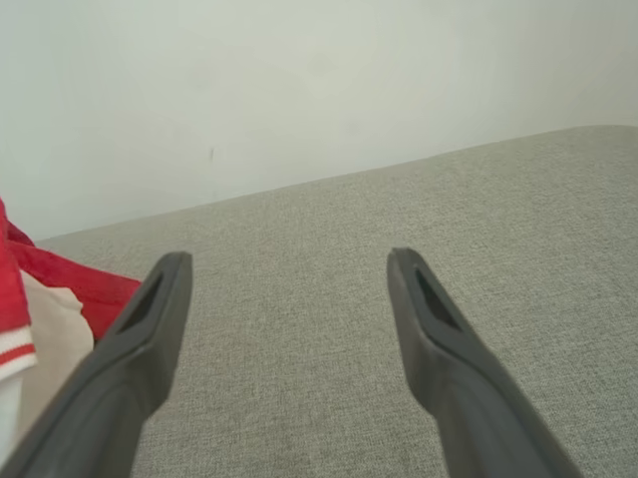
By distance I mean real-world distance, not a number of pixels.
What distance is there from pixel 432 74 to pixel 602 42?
199 millimetres

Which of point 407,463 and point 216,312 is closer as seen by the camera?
point 407,463

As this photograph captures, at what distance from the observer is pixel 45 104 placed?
54.6cm

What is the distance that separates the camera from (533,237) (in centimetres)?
31.5

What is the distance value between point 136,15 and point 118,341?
0.522 m

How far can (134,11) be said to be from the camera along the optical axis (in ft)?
1.662

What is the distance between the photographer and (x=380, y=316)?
0.272m

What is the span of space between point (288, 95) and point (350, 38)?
0.309 feet

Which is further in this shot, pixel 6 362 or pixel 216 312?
pixel 216 312

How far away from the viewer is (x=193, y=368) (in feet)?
0.862

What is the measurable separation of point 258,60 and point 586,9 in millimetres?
372

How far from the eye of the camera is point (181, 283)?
0.099 m

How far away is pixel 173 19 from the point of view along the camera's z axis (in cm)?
51.4

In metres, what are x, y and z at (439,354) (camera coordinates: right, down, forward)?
(0.020, 0.019, 0.084)

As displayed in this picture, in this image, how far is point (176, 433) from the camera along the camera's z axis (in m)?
0.232

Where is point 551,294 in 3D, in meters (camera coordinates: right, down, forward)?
(0.125, 0.030, 0.269)

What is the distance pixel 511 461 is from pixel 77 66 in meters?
0.591

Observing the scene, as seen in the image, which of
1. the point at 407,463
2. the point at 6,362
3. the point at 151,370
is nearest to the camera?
the point at 151,370

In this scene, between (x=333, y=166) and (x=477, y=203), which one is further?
(x=333, y=166)

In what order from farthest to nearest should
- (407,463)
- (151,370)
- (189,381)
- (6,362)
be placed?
(189,381)
(407,463)
(6,362)
(151,370)

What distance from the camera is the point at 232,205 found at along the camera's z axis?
441 mm

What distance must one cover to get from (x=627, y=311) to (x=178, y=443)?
0.747 feet

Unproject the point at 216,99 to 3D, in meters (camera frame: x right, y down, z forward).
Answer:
(-0.118, -0.161, 0.560)
